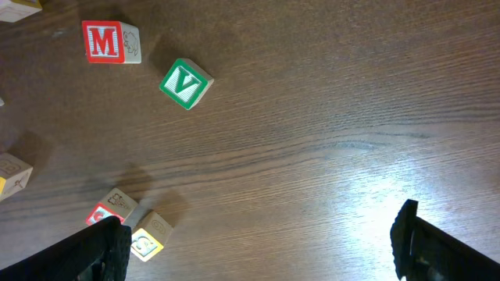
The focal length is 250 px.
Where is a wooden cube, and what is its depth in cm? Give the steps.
Location: (153, 229)
Edge pixels: (137, 226), (162, 248)
Size in pixels = √((162 - 137)² + (248 - 226)²) = 33 px
True size ≈ 3.3 cm
Distance = focal length × true size / size in pixels = 250 × 3.3 / 33 = 25.0 cm
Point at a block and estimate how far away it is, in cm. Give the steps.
Location: (186, 83)
Edge pixels: (169, 70), (202, 95)
Size in pixels = √((202 - 169)² + (95 - 70)²) = 41 px
True size ≈ 3.2 cm
Distance = focal length × true size / size in pixels = 250 × 3.2 / 41 = 19.5 cm
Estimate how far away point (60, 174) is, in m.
0.265
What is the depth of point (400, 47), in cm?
21.8
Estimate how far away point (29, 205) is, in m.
0.277
